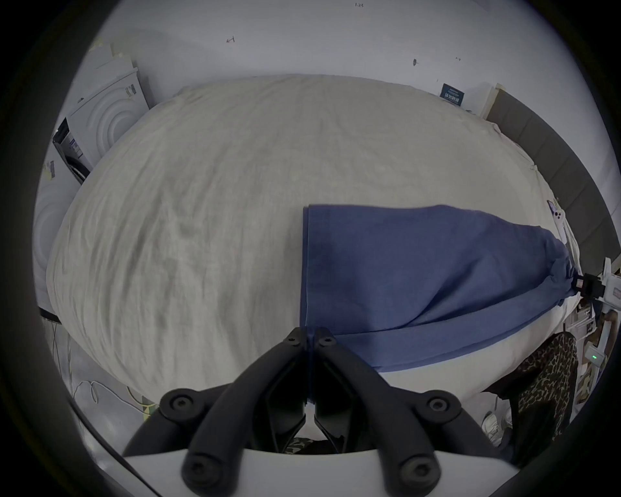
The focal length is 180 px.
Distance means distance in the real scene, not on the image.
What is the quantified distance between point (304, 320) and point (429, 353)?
4.56 inches

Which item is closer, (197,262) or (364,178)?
(197,262)

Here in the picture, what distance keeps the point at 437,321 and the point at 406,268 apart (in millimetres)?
62

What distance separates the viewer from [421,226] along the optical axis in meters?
0.179

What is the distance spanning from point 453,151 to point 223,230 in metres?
0.463

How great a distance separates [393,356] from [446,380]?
7.8 cm

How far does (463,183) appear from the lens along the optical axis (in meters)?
0.236

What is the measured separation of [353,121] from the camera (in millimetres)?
295

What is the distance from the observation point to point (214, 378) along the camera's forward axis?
0.115 meters

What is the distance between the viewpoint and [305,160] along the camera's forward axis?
22.9 cm

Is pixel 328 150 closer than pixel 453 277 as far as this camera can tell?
No

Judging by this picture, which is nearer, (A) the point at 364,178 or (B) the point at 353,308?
(B) the point at 353,308

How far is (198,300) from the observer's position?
0.143m

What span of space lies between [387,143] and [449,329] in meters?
0.290

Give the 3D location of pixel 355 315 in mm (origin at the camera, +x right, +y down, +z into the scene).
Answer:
(37, 56, 143)

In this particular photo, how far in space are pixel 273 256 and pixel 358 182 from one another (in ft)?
0.448

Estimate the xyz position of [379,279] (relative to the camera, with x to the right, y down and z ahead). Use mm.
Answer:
(62, 28, 156)

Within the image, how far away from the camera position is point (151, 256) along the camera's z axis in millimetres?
161

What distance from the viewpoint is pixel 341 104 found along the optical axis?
1.115 ft

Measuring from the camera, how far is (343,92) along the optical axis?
405 millimetres

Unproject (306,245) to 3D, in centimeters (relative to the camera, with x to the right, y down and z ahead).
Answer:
(-0.4, -0.3, 17.1)

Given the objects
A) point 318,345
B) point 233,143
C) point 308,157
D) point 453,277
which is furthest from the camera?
point 233,143

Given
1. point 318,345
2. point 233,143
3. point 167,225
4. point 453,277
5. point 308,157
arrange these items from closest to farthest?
point 318,345, point 453,277, point 167,225, point 308,157, point 233,143
